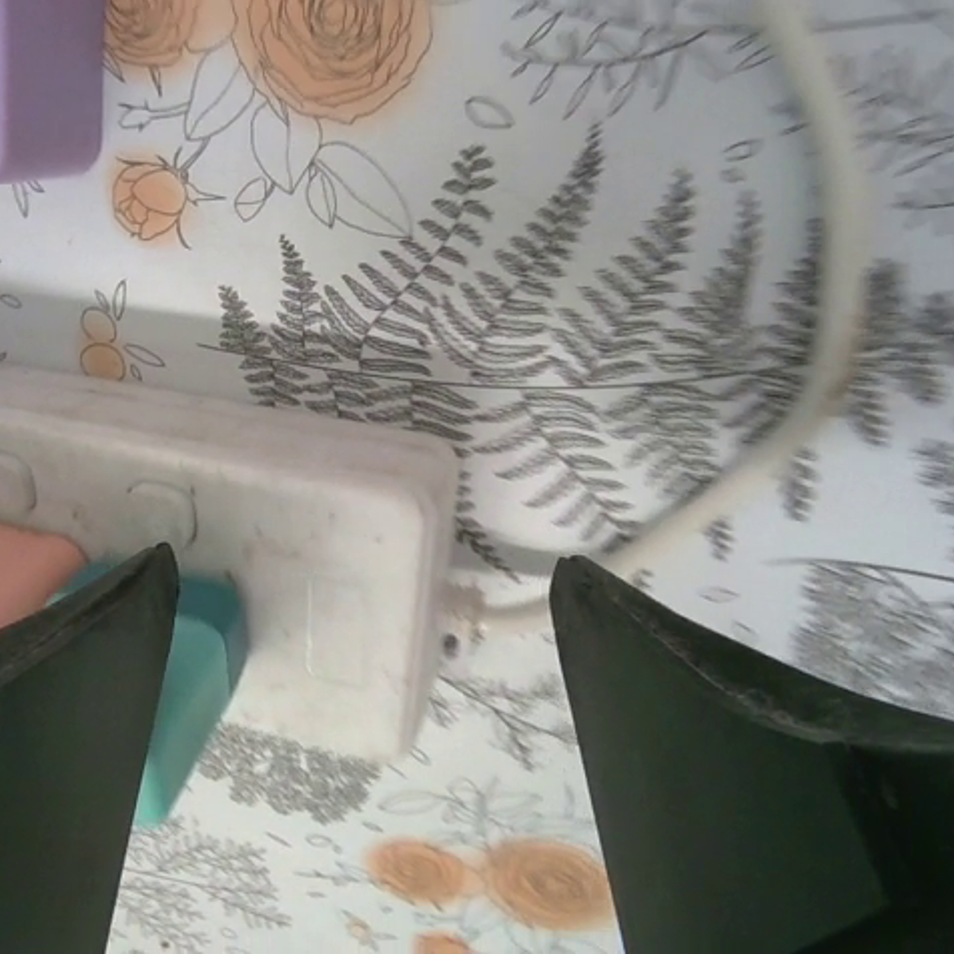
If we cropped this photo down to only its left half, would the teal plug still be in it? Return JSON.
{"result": "yes"}

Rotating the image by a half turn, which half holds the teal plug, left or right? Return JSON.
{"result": "right"}

